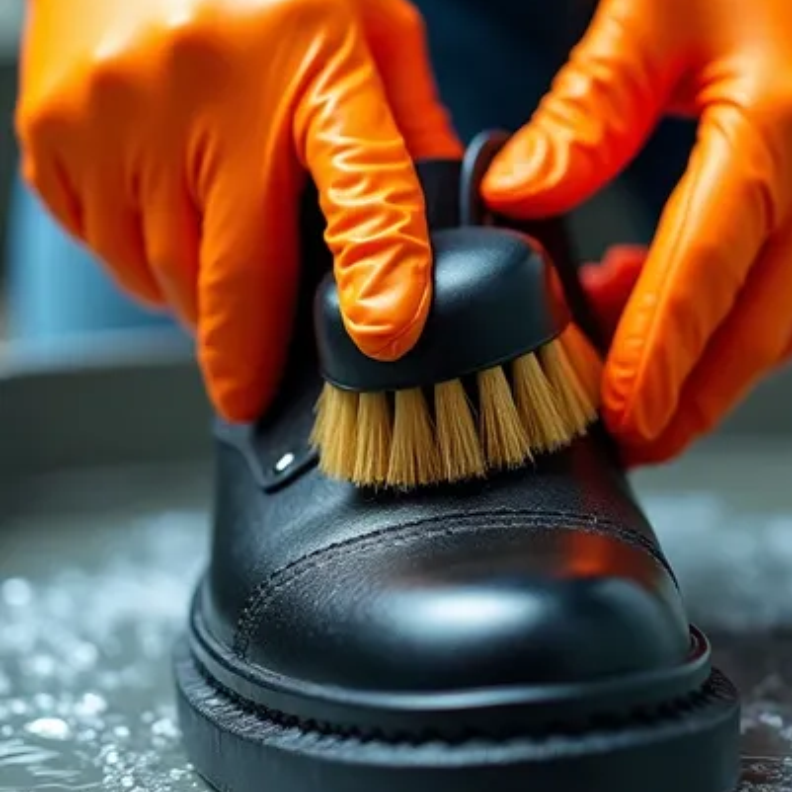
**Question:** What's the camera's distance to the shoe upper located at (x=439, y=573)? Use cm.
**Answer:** 49.5 cm

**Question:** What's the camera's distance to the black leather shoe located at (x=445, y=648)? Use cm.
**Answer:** 47.7 cm

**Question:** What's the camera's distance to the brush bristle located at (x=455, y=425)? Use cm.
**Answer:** 52.5 cm

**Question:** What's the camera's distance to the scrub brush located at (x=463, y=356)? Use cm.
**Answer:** 51.6 cm

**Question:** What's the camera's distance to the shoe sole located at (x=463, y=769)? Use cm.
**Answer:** 46.4 cm

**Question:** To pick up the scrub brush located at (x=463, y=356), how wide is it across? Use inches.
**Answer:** 2.5 in

